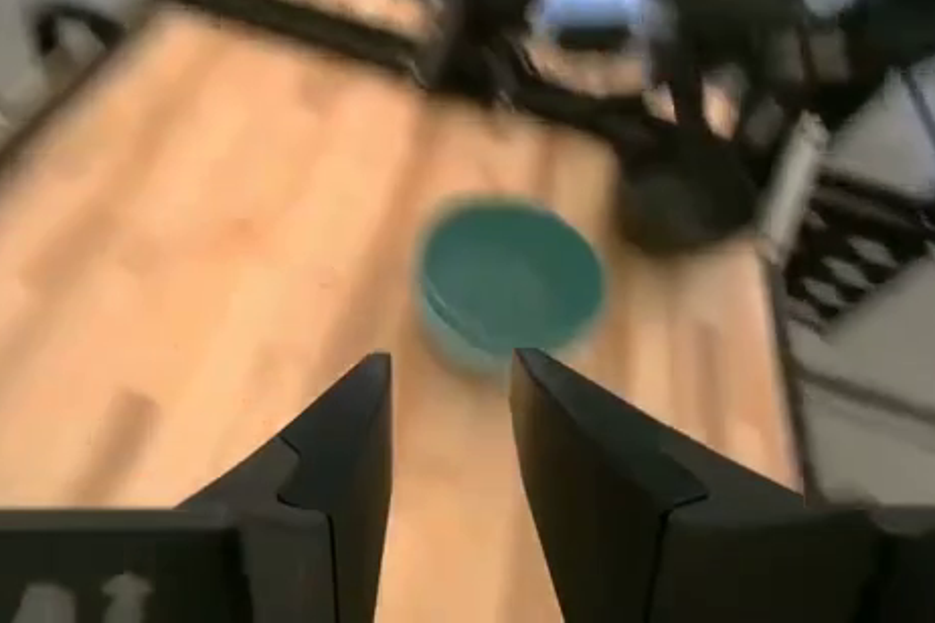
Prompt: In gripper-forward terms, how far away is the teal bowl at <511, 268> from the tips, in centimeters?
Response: 40.3 cm

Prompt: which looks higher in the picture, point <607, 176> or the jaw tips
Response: point <607, 176>

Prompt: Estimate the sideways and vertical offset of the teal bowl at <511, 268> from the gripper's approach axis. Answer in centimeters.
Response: right: 8.7 cm / down: 12.8 cm

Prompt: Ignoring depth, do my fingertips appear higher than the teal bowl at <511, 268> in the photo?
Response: no

